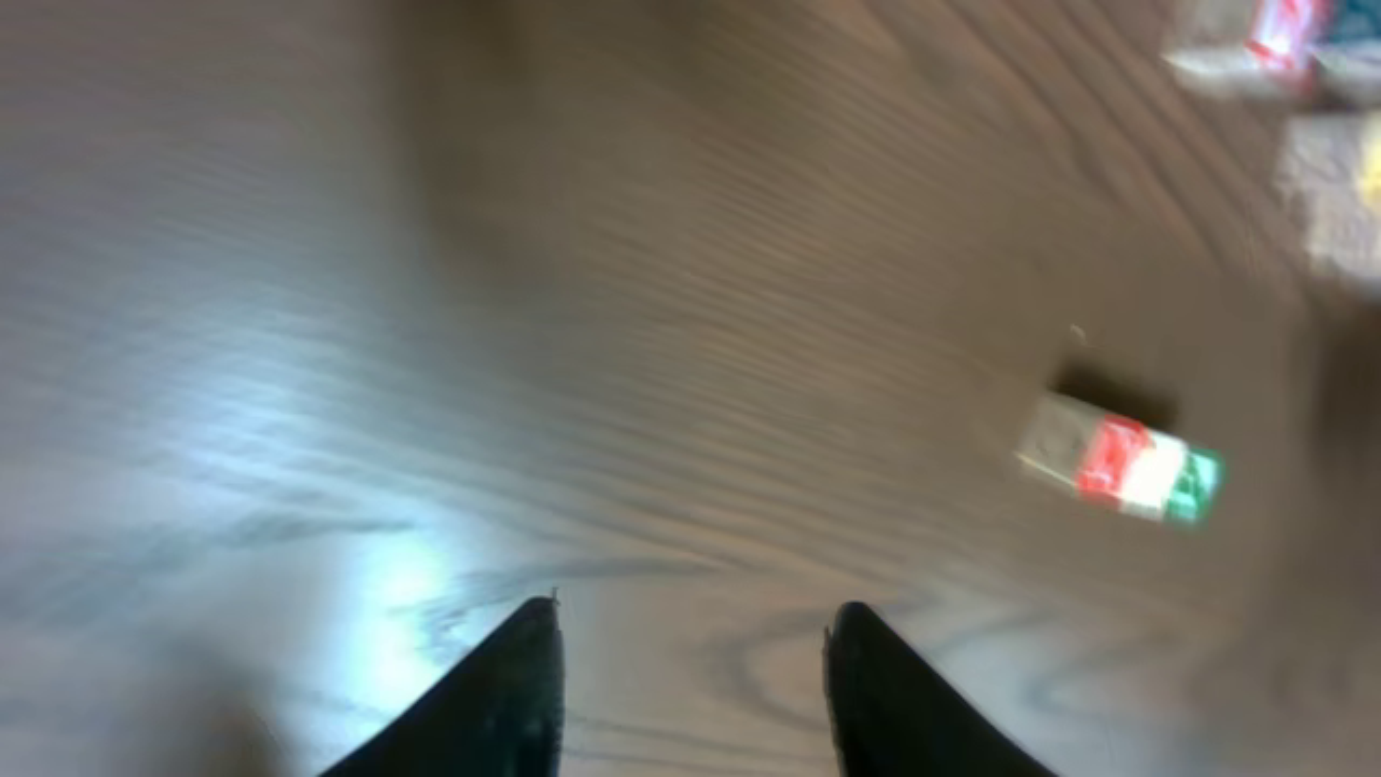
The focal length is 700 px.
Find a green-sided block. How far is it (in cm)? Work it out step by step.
Pixel: (1200, 475)
Edge pixels: (1179, 522), (1211, 453)
Span in pixels = √((1211 - 1179)² + (522 - 453)²) = 76 px
Physical span ≈ 3.2 cm
Depth = focal length × physical span / span in pixels = 700 × 3.2 / 76 = 29.5 cm
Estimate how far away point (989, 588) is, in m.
0.318
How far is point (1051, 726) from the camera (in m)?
0.374
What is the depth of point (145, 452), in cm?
17.7
